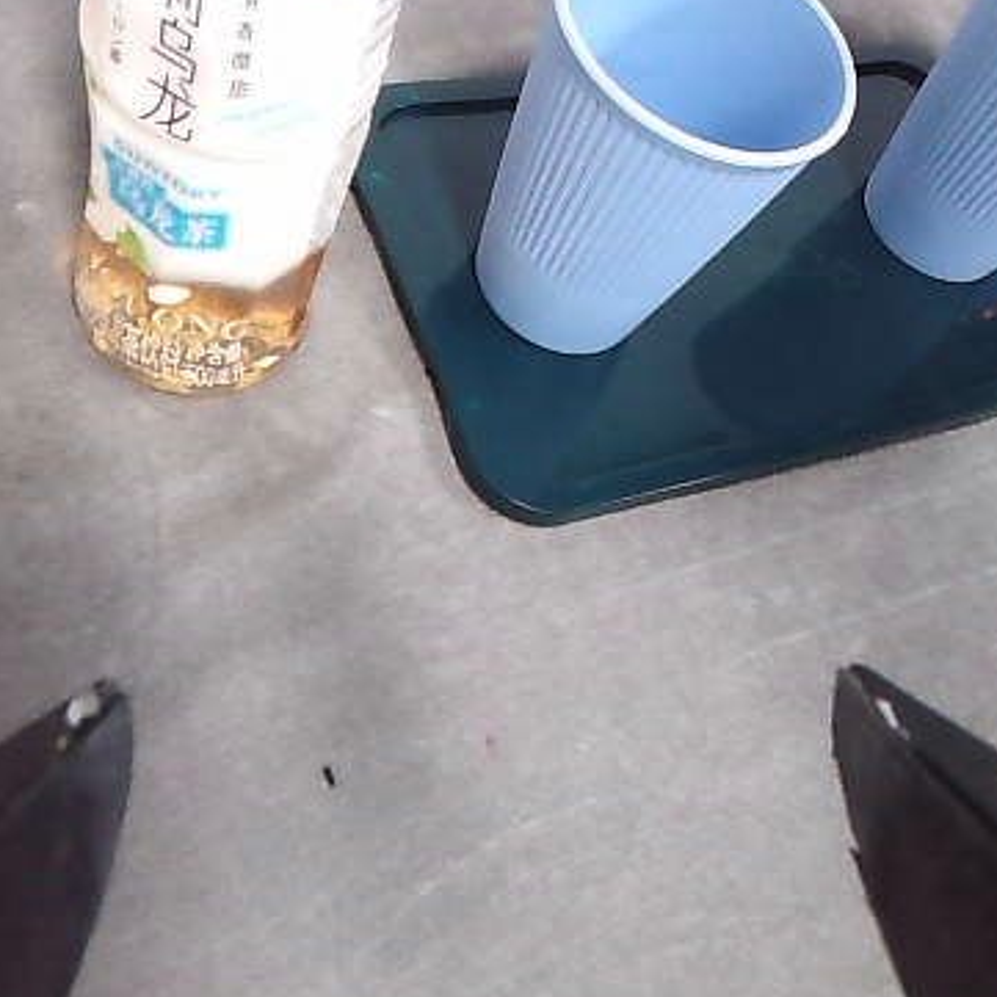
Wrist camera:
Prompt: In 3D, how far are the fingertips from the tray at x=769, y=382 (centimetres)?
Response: roughly 29.9 cm

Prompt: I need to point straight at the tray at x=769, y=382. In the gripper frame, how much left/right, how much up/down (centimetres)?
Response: 9.1 cm right; 6.2 cm down

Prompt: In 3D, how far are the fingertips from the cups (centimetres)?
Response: roughly 20.0 cm

